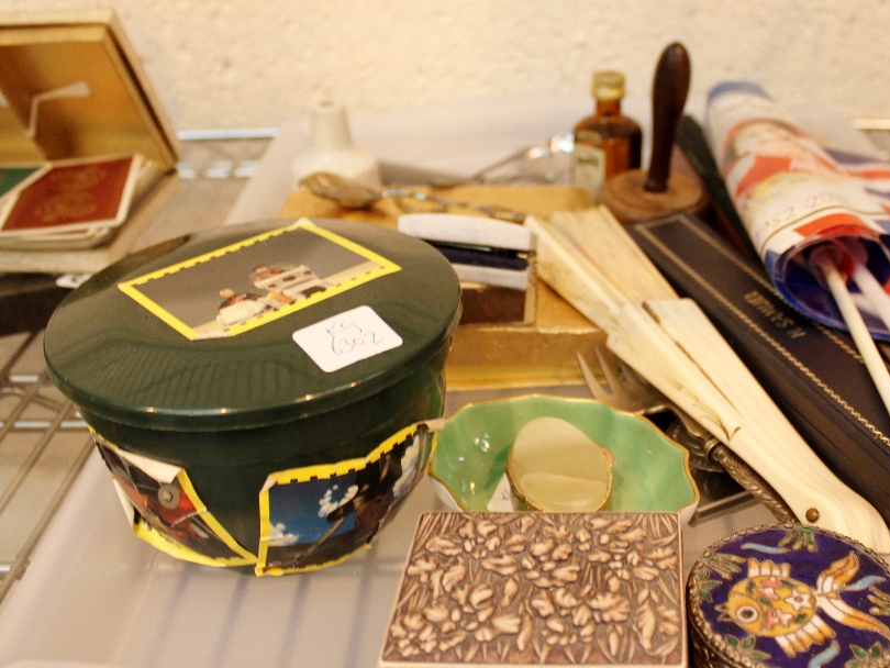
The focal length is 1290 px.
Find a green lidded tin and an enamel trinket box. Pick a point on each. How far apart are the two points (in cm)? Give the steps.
Green lidded tin: pixel (260, 385), depth ≈ 42.8 cm
Enamel trinket box: pixel (794, 627), depth ≈ 42.9 cm
Gap across the image ≈ 19.4 cm
Depth gap = 42.9 − 42.8 = 0.1 cm
Total distance = √(gap across the image² + depth gap²) = √(19.4² + 0.1²) = 19.4 cm
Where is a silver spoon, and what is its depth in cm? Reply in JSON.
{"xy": [375, 195], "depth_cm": 67.1}
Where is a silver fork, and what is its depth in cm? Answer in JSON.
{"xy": [686, 436], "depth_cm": 54.7}
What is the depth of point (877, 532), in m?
0.480
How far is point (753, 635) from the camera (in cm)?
42.8
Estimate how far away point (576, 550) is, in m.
0.442
